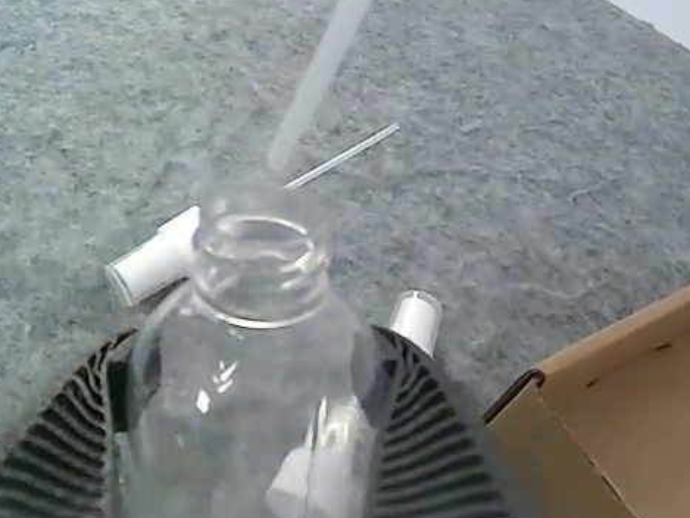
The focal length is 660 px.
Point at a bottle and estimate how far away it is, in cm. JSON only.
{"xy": [231, 417], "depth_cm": 11.7}
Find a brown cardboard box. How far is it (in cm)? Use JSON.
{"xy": [620, 436], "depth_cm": 22.8}
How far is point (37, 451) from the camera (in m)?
0.093
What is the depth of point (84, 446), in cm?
9.5
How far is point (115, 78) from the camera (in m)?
0.293
